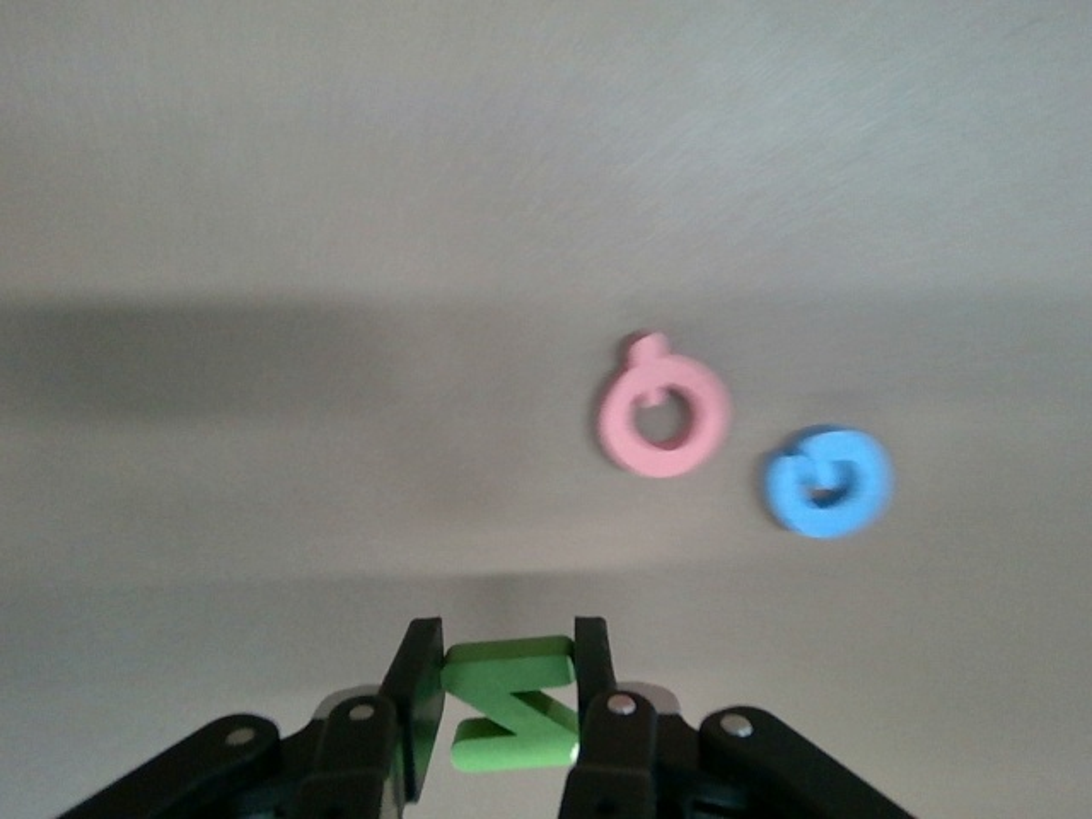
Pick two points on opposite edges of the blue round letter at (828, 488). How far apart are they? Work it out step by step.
True span ≈ 3.2 cm
Edges: (828, 427), (828, 538)
Span in pixels = 538 − 427 = 111 px
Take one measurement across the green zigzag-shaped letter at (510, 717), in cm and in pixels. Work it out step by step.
True span ≈ 3.1 cm
Edges: (504, 640), (514, 769)
Span in pixels = √((514 − 504)² + (769 − 640)²) = 129 px
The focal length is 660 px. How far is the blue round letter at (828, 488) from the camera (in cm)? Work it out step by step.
Distance = focal length × true span ÷ span in pixels = 660 × 3.2 ÷ 111 = 19.0 cm
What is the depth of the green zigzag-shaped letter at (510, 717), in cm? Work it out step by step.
Distance = focal length × true span ÷ span in pixels = 660 × 3.1 ÷ 129 = 15.9 cm
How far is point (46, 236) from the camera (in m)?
0.157
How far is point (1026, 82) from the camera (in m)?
0.166
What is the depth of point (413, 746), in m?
0.124
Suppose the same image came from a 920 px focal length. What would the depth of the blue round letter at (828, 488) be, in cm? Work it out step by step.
Distance = focal length × true span ÷ span in pixels = 920 × 3.2 ÷ 111 = 26.5 cm
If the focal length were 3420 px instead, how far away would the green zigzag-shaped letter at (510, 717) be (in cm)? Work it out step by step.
Distance = focal length × true span ÷ span in pixels = 3420 × 3.1 ÷ 129 = 82.2 cm
